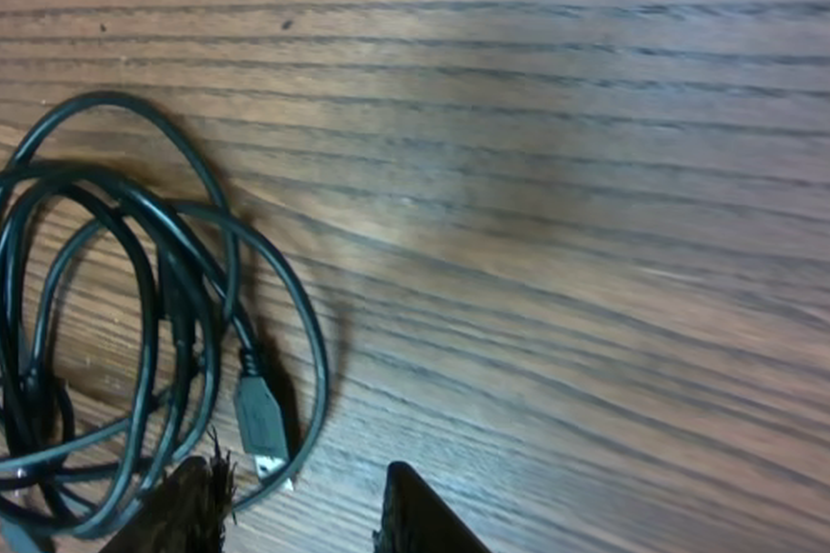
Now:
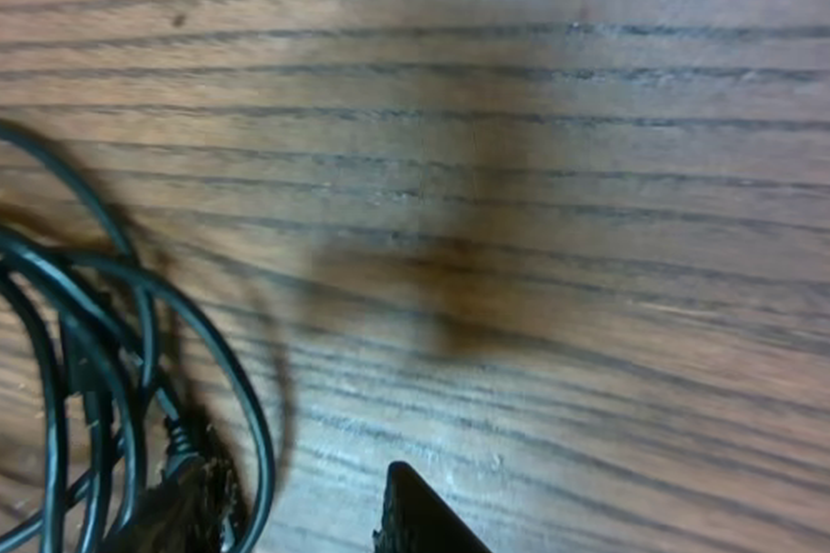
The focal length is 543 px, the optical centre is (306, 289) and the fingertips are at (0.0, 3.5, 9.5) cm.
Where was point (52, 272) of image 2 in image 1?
[162, 216]
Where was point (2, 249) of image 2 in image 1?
[121, 196]
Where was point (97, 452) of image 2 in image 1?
[180, 367]
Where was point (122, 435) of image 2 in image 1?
[204, 354]
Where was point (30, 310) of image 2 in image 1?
[137, 247]
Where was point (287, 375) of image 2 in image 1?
[347, 318]
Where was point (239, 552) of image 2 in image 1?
[288, 468]
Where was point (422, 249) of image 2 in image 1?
[467, 216]
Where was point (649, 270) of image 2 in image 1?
[648, 241]
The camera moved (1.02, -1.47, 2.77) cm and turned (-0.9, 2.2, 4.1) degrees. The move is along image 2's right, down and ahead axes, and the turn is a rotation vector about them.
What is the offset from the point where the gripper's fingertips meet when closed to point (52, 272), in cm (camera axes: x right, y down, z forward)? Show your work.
Match in image 1: (162, 216)
Lens distortion: small
Corrected for the turn = (162, 216) rotated by (0.9, -2.2, -4.1) degrees = (134, 218)
Shift in x = 134 - 52 = 82 px
Pixels from centre = 134 - 306 = -172 px
Depth = (focal length * move right - pixels from centre * move ahead) / shift = (543 * 1.02 - (-172) * 2.77) / 82 = (553.86 - (-476.44)) / 82 = 1030.3 / 82 = 12.6 cm
Right of the camera = (x - centre x) * depth / focal length = (52 - 306) * 12.6 / 543 = -5.9 cm
Down from the camera = (y - centre y) * depth / focal length = (272 - 289) * 12.6 / 543 = -0.4 cm
Offset = (right, down, depth) - fingertips = (-5.9, -0.4, 12.6) - (0.0, 3.5, 9.5) = (-5.9, -3.9, 3.1) cm
Between the fingers? no
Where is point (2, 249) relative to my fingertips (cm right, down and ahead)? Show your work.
Match in image 1: (121, 196)
Lens distortion: small
Corrected for the turn = (121, 196) rotated by (0.9, -2.2, -4.1) degrees = (90, 200)
Shift in x = 90 - 2 = 88 px
Pixels from centre = 90 - 306 = -216 px
Depth = (focal length * move right - pixels from centre * move ahead) / shift = (543 * 1.02 - (-216) * 2.77) / 88 = (553.86 - (-598.32)) / 88 = 1152.18 / 88 = 13.1 cm
Right of the camera = (x - centre x) * depth / focal length = (2 - 306) * 13.1 / 543 = -7.3 cm
Down from the camera = (y - centre y) * depth / focal length = (249 - 289) * 13.1 / 543 = -1.0 cm
Offset = (right, down, depth) - fingertips = (-7.3, -1.0, 13.1) - (0.0, 3.5, 9.5) = (-7.3, -4.5, 3.6) cm
Between the fingers? no
